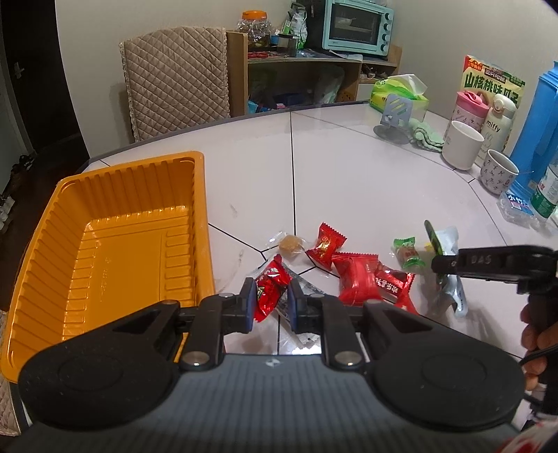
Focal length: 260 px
In this image, the depth of the surface at [444, 191] is roughly 39.2 cm.
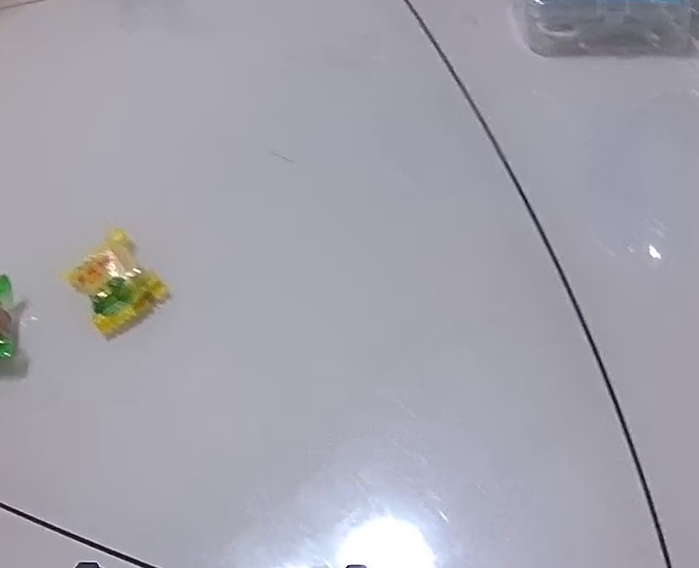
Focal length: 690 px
In this image, the depth of the surface at [557, 272] is roughly 25.1 cm.
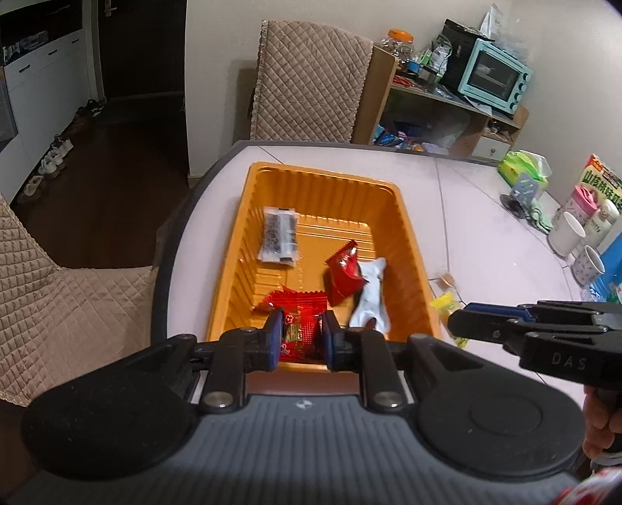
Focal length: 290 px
In this image, the depth of the surface at [429, 73] is roughly 96.6 cm.
